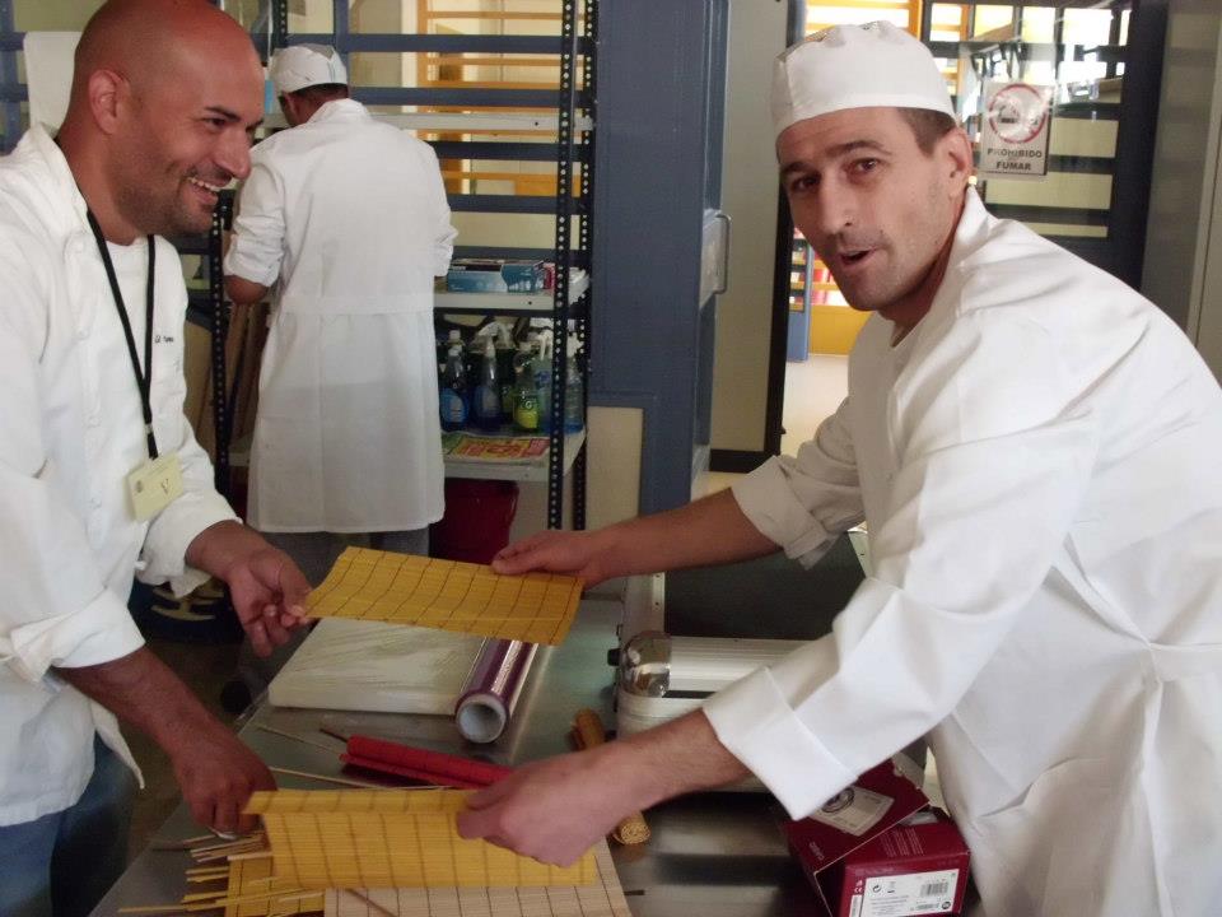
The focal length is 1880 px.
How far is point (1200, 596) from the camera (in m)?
1.548
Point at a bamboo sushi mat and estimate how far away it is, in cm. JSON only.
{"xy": [391, 843], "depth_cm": 147.1}
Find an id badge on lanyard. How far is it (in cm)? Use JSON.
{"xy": [154, 468], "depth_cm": 183.0}
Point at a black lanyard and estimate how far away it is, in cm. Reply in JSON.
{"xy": [131, 341], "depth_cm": 180.0}
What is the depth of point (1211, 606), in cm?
154.6
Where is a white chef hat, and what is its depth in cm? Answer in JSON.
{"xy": [856, 74], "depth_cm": 165.3}
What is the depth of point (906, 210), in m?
1.653
